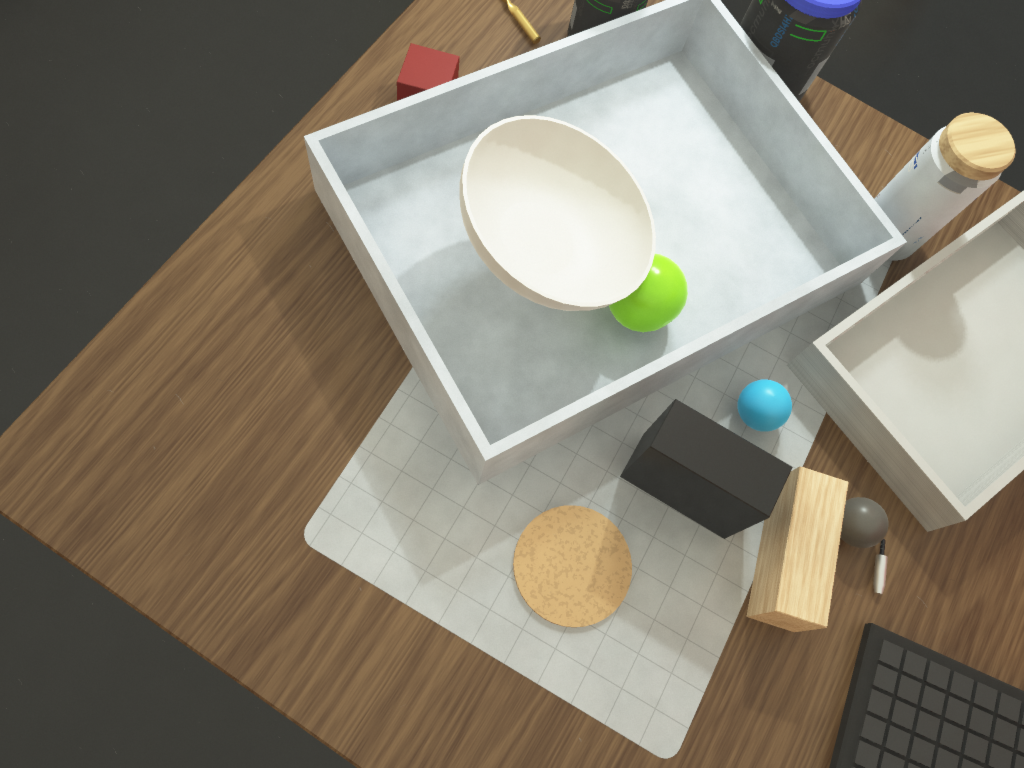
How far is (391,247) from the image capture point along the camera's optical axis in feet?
2.292

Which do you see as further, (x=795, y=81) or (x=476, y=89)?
(x=795, y=81)

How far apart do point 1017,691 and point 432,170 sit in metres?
0.634

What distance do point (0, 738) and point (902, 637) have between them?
1.260 meters

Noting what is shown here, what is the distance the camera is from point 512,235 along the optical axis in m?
0.641

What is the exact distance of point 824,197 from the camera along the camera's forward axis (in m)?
0.723

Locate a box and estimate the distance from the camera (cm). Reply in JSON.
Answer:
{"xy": [706, 471], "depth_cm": 56.7}

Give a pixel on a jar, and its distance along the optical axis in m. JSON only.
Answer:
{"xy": [945, 177], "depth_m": 0.640}

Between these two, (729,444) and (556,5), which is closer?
(729,444)

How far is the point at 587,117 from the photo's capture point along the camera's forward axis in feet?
2.523

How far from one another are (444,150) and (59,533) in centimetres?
44.5

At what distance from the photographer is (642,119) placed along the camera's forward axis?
2.544 feet

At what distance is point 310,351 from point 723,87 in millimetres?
464

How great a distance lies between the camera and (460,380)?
66.4 cm

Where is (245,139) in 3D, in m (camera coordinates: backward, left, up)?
(-1.611, 0.530, 0.486)

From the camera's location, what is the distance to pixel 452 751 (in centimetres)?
57.1

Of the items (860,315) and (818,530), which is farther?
(860,315)

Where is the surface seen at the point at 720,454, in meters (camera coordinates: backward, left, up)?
(-0.573, -0.147, -0.050)

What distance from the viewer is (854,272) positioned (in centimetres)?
67.1
